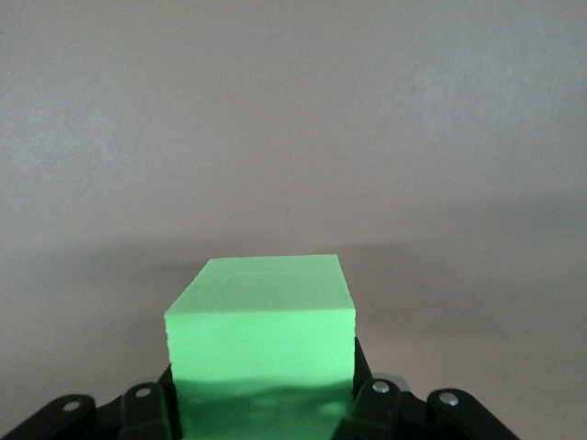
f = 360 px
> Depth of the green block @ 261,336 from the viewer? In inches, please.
~4.5 inches
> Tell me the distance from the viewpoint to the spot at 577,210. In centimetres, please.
~25.6 centimetres
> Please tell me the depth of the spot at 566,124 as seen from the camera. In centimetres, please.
~24.9 centimetres
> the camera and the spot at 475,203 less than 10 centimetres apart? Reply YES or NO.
NO
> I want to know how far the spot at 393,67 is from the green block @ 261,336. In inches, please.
~8.4 inches
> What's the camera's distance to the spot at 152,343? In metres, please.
~0.285 metres
